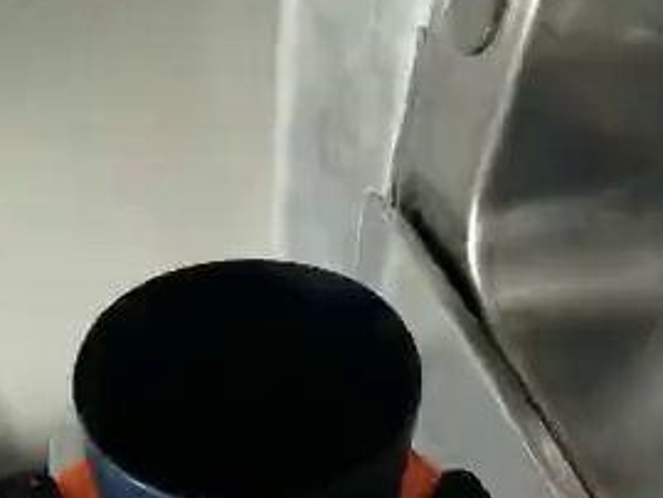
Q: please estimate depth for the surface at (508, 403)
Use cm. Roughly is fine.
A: 32 centimetres
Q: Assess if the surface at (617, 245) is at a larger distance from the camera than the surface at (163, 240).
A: nope
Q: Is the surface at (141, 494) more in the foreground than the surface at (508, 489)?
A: yep
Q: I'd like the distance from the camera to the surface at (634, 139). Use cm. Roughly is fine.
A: 39 centimetres
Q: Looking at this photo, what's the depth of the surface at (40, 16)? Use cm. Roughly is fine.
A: 40 centimetres
